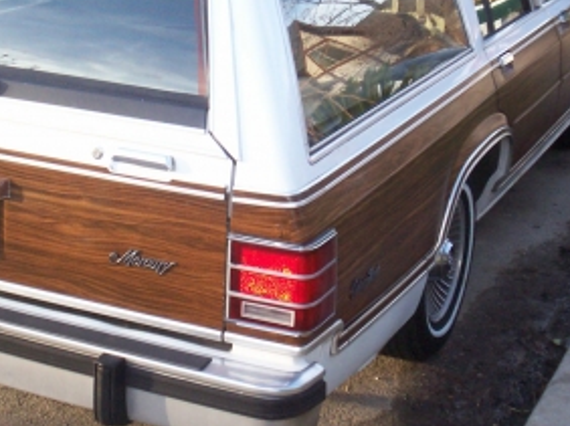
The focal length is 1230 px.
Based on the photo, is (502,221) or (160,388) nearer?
(160,388)

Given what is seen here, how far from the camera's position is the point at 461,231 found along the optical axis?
4.76 m

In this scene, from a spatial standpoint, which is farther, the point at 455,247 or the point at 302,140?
the point at 455,247

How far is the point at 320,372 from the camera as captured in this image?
328 centimetres

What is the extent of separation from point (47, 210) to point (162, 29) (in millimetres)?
612

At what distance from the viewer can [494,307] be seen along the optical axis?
538cm

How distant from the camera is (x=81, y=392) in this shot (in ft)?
10.9

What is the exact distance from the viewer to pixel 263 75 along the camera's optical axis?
3190mm

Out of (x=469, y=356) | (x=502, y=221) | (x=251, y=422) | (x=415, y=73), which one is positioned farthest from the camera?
(x=502, y=221)

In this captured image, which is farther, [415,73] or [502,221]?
[502,221]

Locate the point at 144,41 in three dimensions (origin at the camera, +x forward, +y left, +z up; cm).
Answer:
(344, 40, 49)

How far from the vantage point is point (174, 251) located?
126 inches

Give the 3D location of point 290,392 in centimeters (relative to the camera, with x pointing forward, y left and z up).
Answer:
(316, -1, -46)

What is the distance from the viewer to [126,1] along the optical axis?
3631mm

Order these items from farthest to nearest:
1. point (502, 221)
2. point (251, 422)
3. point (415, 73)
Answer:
point (502, 221) → point (415, 73) → point (251, 422)

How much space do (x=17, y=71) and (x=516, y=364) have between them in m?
2.40

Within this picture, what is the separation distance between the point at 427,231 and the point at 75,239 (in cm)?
127

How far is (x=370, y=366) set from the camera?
4748 mm

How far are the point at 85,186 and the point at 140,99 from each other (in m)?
0.28

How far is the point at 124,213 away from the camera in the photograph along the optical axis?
3.24m

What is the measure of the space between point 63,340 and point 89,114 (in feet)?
2.03

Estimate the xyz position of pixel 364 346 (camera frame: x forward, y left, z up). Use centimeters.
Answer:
(365, -23, -39)

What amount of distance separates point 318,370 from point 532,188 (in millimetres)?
3919
